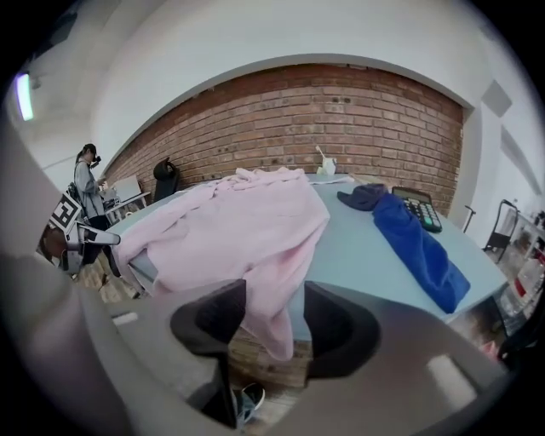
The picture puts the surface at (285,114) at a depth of 0.643 m.
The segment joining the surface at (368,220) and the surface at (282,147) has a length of 0.693 m.
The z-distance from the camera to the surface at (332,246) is 0.176 m.
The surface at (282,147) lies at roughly 0.741 m from the camera.
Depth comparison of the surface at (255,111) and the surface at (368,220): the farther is the surface at (255,111).
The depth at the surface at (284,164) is 0.787 m.
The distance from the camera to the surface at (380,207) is 0.212 m.
